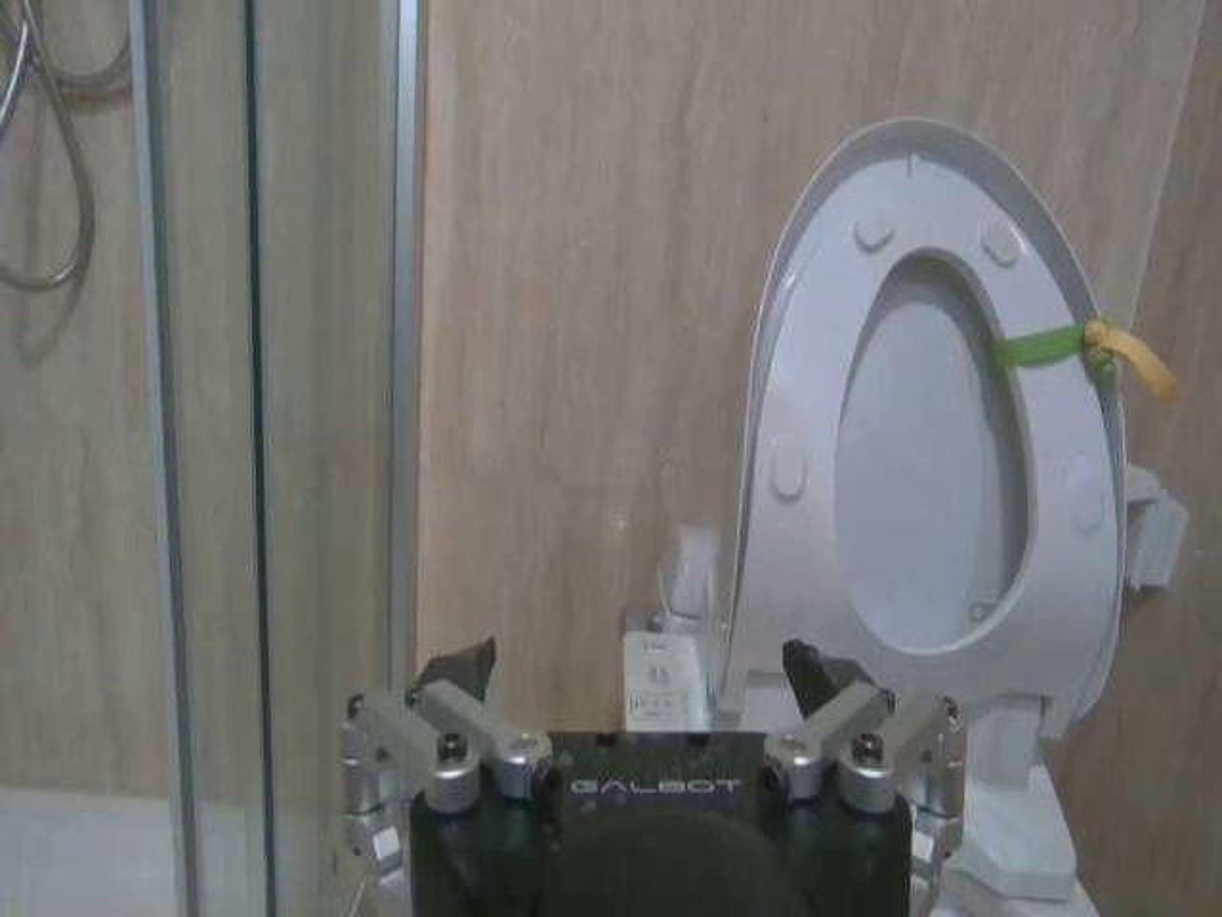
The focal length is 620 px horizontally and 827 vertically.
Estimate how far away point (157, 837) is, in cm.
91.1
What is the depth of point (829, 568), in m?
0.58
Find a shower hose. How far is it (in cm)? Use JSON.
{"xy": [65, 86], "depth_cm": 80.5}
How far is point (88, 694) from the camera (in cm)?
92.4
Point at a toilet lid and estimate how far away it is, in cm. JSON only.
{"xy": [930, 501], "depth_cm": 65.6}
